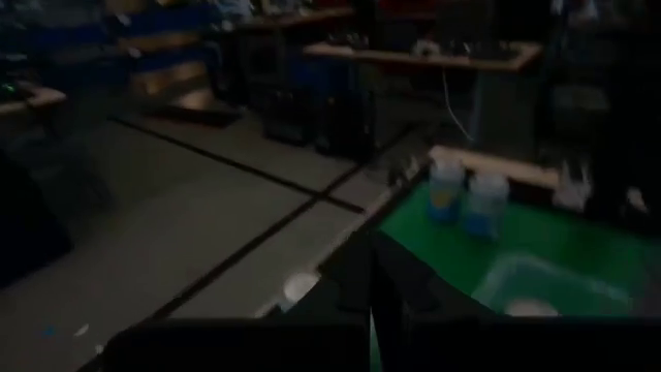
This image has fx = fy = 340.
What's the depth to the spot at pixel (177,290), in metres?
1.703 m
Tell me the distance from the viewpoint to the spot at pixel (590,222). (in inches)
25.3 in
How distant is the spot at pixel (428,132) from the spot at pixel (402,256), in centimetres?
314.6 cm
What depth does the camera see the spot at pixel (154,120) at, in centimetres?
395.9 cm
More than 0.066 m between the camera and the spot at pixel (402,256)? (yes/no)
Yes
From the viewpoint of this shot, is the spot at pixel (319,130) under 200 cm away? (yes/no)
No
